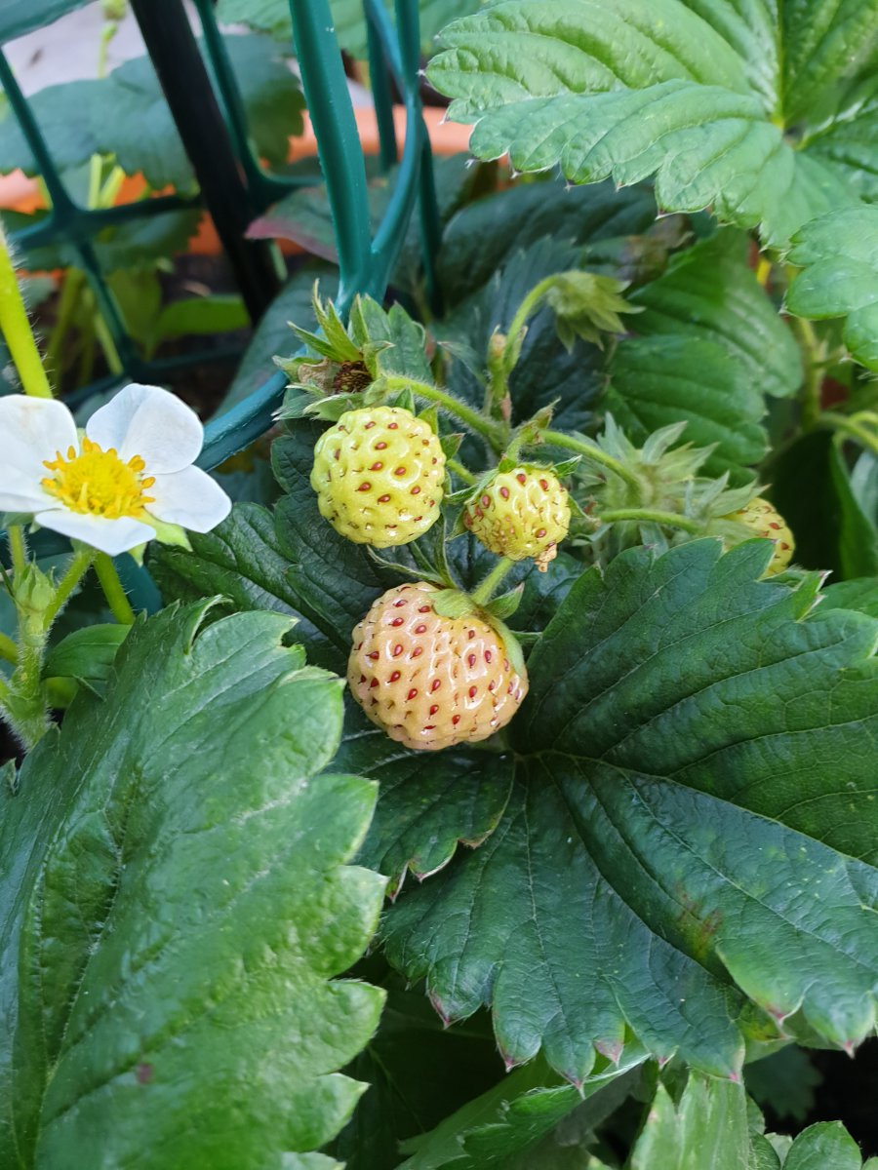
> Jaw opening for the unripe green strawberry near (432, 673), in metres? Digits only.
0.023
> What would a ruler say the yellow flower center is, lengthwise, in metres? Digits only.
0.014
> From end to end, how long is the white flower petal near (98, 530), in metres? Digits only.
0.014
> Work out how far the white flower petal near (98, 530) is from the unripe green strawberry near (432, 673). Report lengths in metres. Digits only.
0.047
